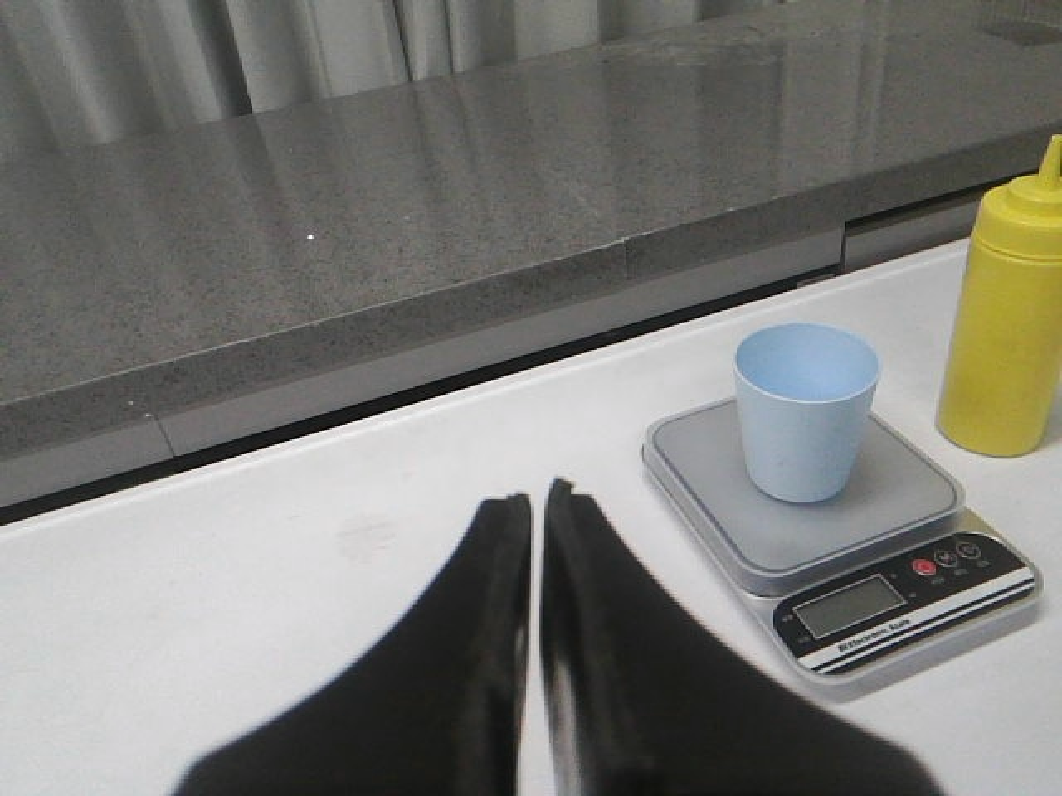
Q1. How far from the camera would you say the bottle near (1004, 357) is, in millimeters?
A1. Somewhere near 492 millimeters.

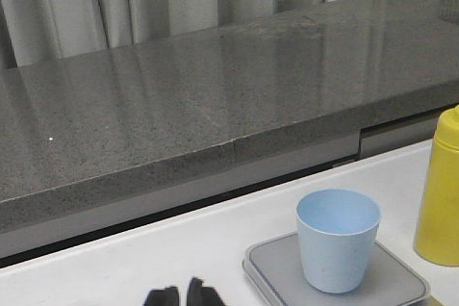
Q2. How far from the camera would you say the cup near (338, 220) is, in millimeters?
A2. Somewhere near 474 millimeters.

